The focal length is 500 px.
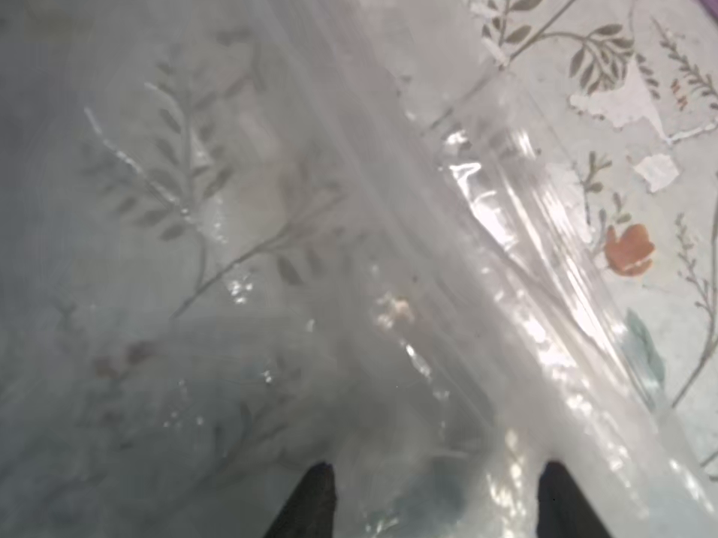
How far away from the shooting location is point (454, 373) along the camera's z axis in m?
0.111

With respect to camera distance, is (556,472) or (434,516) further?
(434,516)

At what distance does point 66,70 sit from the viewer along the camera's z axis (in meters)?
0.099

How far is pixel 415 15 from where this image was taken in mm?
99

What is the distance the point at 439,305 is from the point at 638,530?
72 mm

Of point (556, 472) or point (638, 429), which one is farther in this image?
point (638, 429)

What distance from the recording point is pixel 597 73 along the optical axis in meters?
0.103

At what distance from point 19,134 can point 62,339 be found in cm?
3.6

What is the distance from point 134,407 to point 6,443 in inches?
0.88

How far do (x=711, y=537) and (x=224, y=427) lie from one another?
0.118m

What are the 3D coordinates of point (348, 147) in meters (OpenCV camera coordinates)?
(-0.001, -0.024, 0.103)

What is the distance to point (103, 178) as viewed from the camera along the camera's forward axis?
102mm

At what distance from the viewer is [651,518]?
119 mm

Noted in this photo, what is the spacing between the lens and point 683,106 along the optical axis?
105 mm

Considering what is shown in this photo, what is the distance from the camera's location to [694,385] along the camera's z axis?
11.5 cm

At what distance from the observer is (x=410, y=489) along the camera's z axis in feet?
0.375

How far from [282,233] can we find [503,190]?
0.155 feet

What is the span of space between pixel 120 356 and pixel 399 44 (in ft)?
0.261

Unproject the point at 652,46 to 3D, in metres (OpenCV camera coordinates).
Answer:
(0.067, -0.048, 0.103)

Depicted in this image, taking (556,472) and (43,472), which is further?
(43,472)

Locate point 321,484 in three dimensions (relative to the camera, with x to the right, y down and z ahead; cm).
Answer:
(-0.5, 3.4, 9.4)
